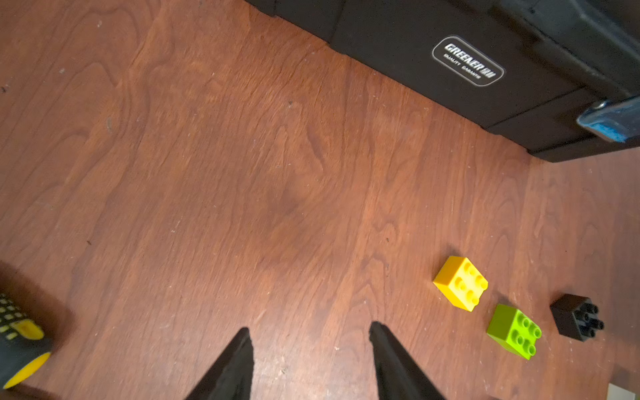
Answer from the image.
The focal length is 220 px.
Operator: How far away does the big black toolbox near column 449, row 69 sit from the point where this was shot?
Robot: 7.3 inches
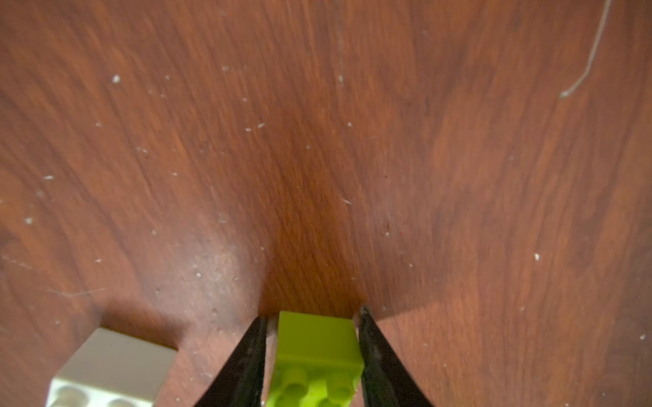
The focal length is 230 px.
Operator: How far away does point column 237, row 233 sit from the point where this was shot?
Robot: 3.1 inches
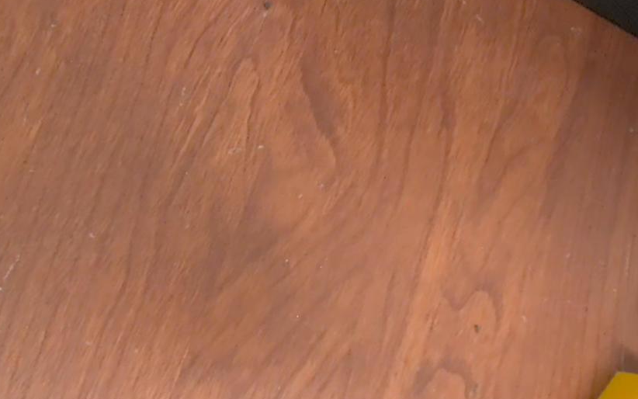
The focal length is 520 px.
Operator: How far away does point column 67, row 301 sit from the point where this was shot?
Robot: 6.6 inches
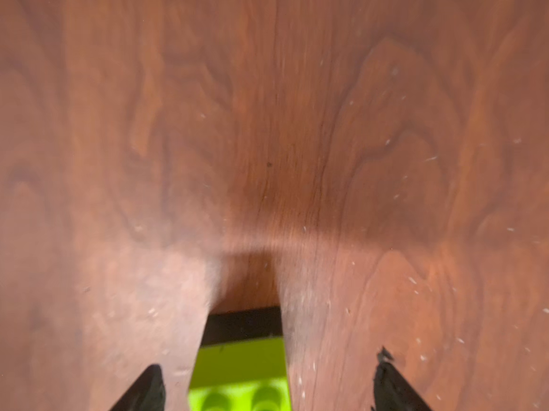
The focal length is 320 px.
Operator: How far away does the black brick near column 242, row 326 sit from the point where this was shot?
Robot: 4.9 inches
